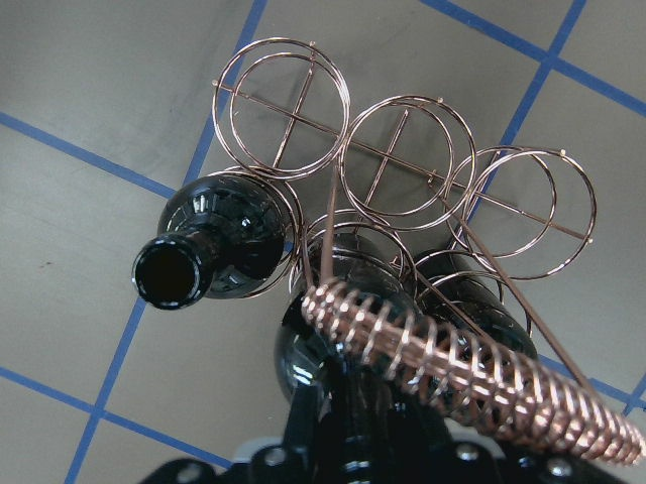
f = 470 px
The surface at (451, 280): more than 21 in from the lens or not?
Answer:
Nope
Of the two, the surface at (605, 417) and the surface at (75, 193), which is closest to the camera?
Answer:
The surface at (605, 417)
Estimate the true distance between the surface at (451, 280) and the surface at (137, 338). Use inches. Round it.
Answer:
~12 in
what depth is the surface at (138, 321) at
Use inches. Round it.
Answer:
~18 in
how far is it the surface at (605, 417) to the surface at (55, 303)
Use inches. Round it.
Answer:
~18 in
